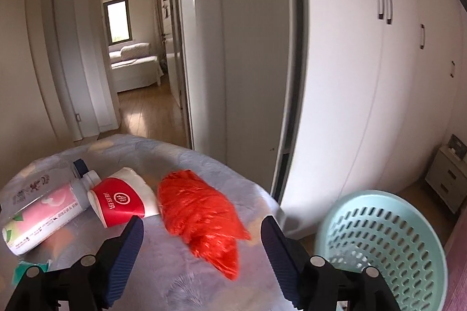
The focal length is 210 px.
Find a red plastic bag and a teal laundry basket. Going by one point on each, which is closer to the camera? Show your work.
Red plastic bag: pixel (196, 212), depth ≈ 18.2 cm
Teal laundry basket: pixel (374, 229), depth ≈ 27.5 cm
Depths: 18.2 < 27.5
Closer to the camera: red plastic bag
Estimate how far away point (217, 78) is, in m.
0.945
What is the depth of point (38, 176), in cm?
31.2
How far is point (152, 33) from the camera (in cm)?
395.8
